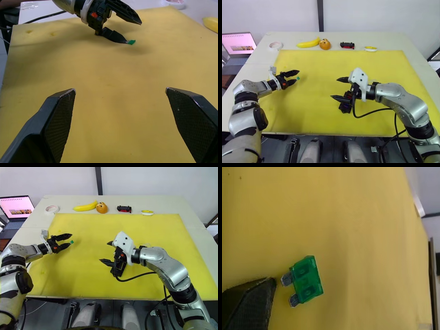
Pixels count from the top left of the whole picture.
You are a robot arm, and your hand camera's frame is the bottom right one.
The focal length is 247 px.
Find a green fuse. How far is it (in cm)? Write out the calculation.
Location: (306, 281)
Endpoints: (295, 263), (309, 299)
Size in pixels = √((309 − 295)² + (299 − 263)²) = 39 px
Real size ≈ 1.7 cm
Distance = focal length × real size ÷ size in pixels = 247 × 1.7 ÷ 39 = 10.8 cm
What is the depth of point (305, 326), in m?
0.118
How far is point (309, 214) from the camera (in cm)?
13.5
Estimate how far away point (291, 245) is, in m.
0.117
